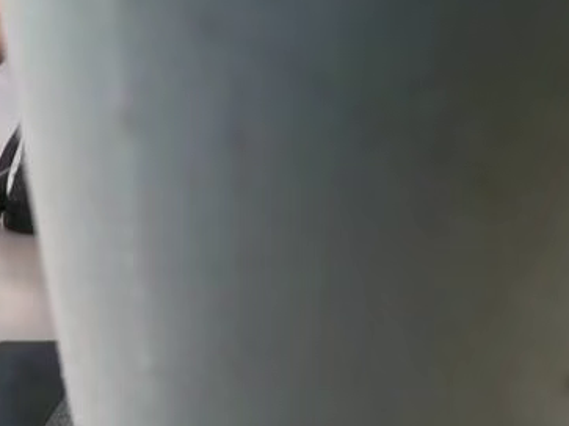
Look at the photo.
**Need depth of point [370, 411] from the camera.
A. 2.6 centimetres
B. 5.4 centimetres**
B.

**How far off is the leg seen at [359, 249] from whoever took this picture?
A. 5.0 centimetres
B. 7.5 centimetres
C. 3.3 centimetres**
A.

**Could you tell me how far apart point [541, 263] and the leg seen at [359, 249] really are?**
1.4 centimetres

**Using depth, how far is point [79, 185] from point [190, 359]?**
1.7 centimetres

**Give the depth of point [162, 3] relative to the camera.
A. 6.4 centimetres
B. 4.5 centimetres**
B.

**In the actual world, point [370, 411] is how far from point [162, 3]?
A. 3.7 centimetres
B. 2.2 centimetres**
A.

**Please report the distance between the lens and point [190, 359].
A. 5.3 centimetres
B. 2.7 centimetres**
A.

